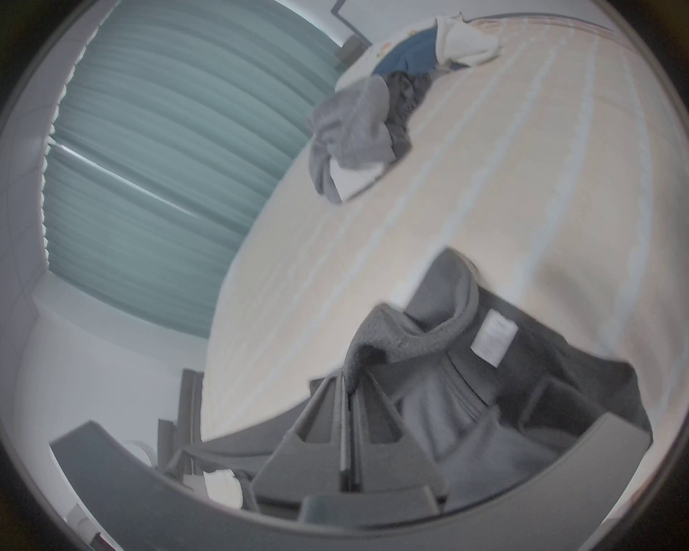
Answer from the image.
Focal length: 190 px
In camera coordinates, the spot at [317, 357] has a depth of 9.0 in.
In camera coordinates, the spot at [209, 299] has a depth of 69.0 in.
In camera coordinates, the spot at [287, 295] has a depth of 14.1 in.
In camera coordinates, the spot at [259, 275] has a depth of 22.2 in.
